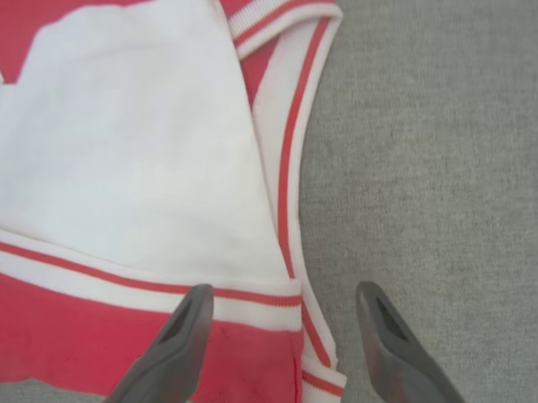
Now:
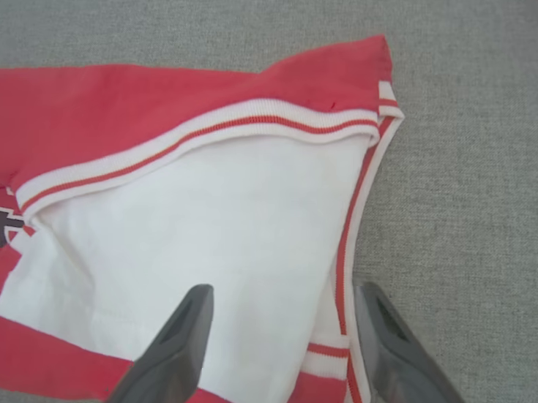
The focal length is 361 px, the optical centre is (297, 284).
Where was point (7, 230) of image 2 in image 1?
out of view
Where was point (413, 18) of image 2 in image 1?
out of view
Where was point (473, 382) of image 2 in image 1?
[449, 304]
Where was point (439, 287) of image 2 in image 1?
[402, 203]
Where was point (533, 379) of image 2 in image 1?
[513, 293]
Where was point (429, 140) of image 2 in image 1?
[375, 30]
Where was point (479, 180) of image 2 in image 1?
[437, 71]
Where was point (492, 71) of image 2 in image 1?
out of view
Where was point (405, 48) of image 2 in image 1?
out of view
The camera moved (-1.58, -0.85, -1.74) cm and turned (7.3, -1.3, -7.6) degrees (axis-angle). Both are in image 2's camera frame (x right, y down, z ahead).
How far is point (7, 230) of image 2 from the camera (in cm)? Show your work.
Same point in image 1: out of view, so can't triangulate
Estimated depth ≈ 17.4 cm
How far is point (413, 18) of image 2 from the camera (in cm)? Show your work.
Same point in image 1: out of view, so can't triangulate
Estimated depth ≈ 17.9 cm
